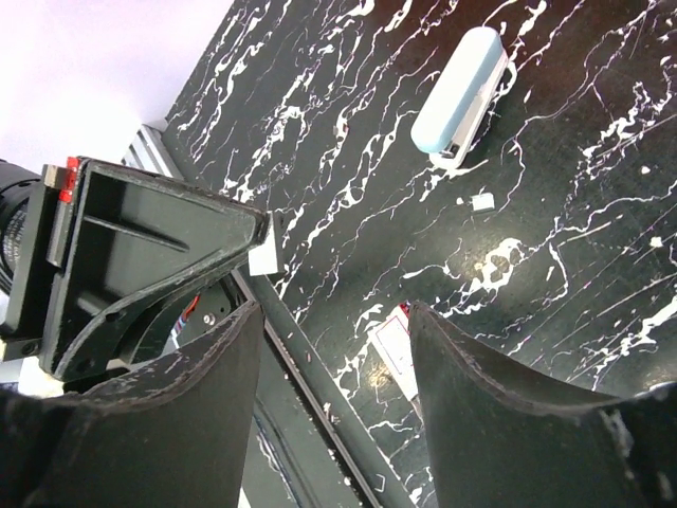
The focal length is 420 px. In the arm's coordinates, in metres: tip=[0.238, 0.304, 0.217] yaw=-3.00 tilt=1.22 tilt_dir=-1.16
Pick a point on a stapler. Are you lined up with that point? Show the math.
Stapler: at (460, 90)
Where the gripper would land if it went straight down: (500, 340)
Offset right in the image ≈ 0.005 m (measured parallel to the ground, though from here the point appears left of the landing spot)
Offset up in the image ≈ 0.180 m
Image right, in the arm's axes = (cos(yaw), sin(yaw)) = (cos(-3.00), sin(-3.00)) = (-0.990, -0.141)
Image up, in the arm's axes = (-sin(yaw), cos(yaw)) = (0.141, -0.990)
Move = offset right * image right + offset up * image up = 0.005 * (-0.990, -0.141) + 0.180 * (0.141, -0.990) = (0.020, -0.179) m
Goal = tip + move = (0.238, 0.304) + (0.020, -0.179) = (0.258, 0.125) m
Distance to move = sqrt(0.020^2 + (-0.179)^2) = 0.180 m
Lined up (within 0.02 m)? 0.180 >= 0.02, so no
